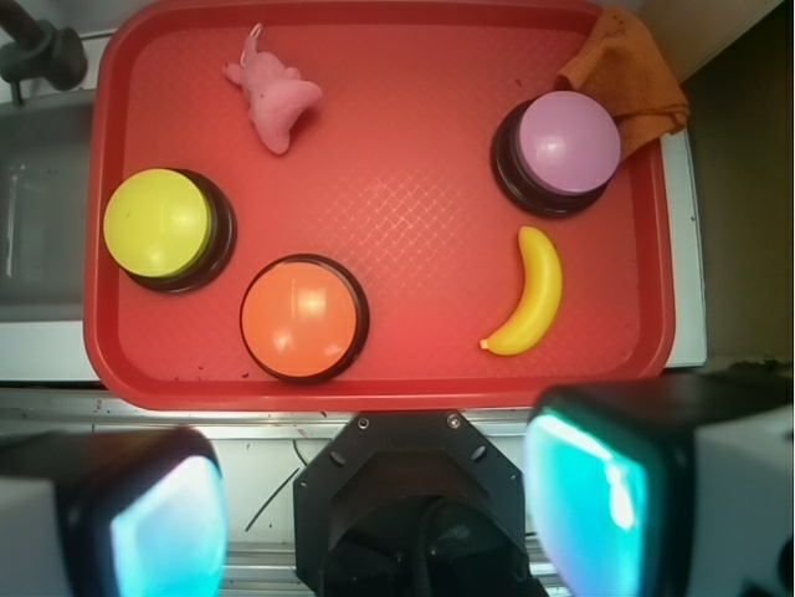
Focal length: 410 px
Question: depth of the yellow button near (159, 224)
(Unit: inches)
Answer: 10.2 in

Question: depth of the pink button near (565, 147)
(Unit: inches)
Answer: 10.3 in

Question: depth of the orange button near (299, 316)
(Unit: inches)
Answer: 10.1 in

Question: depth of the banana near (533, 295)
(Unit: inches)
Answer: 10.7 in

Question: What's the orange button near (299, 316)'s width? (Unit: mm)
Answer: 82 mm

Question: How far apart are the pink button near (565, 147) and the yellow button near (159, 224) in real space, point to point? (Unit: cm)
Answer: 26.8 cm

